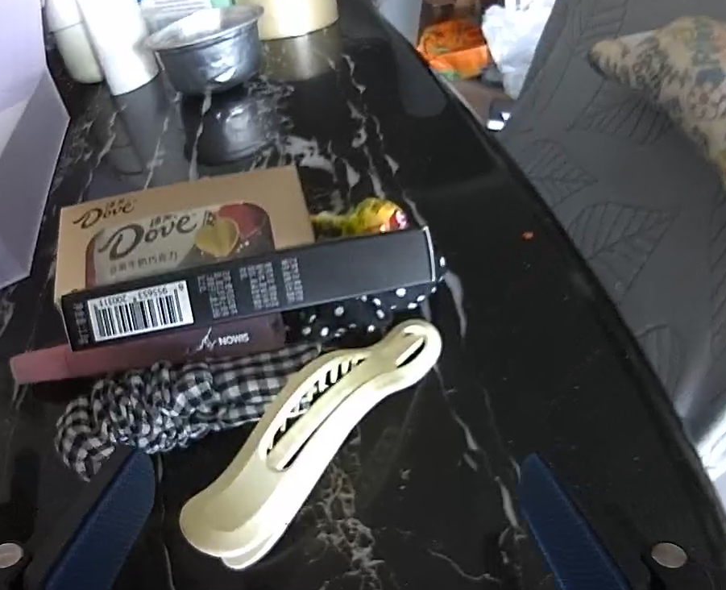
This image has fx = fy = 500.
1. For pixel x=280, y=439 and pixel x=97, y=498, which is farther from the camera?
Pixel x=280, y=439
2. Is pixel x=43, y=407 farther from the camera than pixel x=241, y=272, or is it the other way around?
Pixel x=43, y=407
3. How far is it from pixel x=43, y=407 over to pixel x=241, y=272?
About 124 millimetres
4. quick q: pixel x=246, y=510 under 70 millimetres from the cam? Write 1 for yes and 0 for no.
0
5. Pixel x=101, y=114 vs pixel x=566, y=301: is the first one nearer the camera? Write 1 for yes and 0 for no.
0
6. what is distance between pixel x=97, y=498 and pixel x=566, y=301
About 180 millimetres
